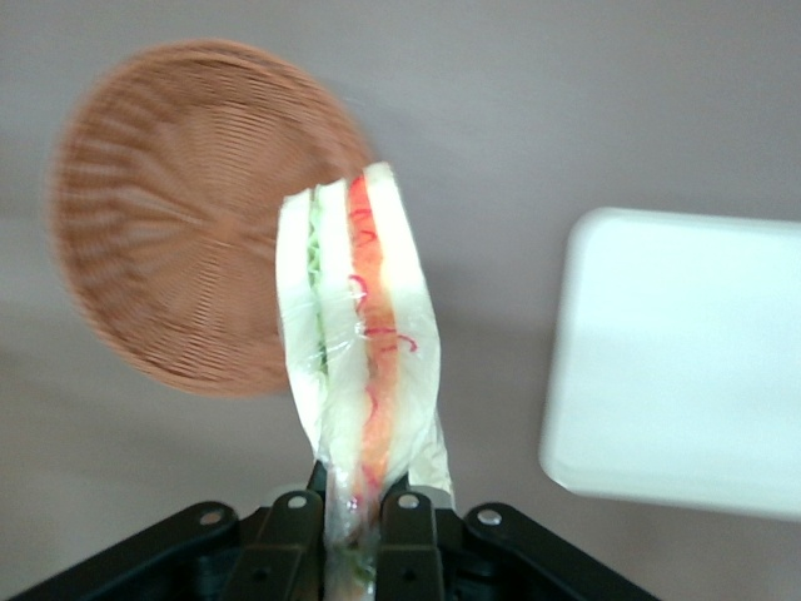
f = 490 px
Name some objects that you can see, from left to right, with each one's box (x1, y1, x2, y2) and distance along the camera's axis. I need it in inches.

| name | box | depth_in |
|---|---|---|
| brown wicker basket | [51, 40, 370, 397] | 17.4 |
| white plastic tray | [541, 209, 801, 518] | 17.7 |

